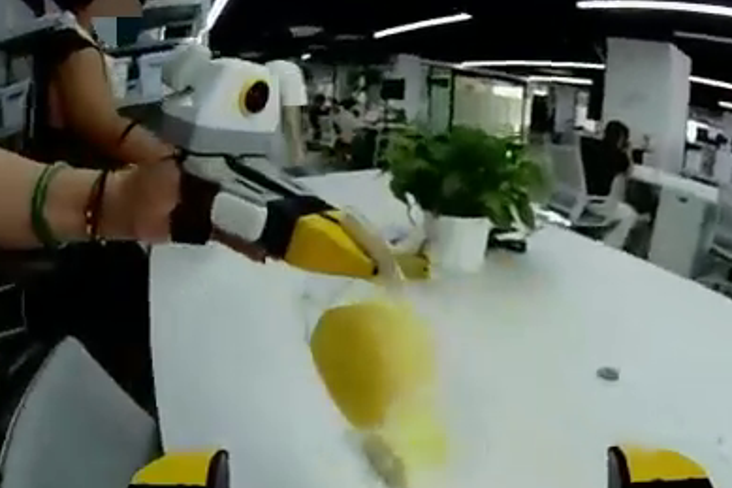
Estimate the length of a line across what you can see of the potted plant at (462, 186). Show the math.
Actual size ≈ 24.8 cm
Edges: (424, 209), (523, 151)
Apparent size = √((523 − 424)² + (209 − 151)²) = 115 px
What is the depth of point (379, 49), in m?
5.418
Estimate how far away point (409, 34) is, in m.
5.361
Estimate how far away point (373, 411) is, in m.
0.219
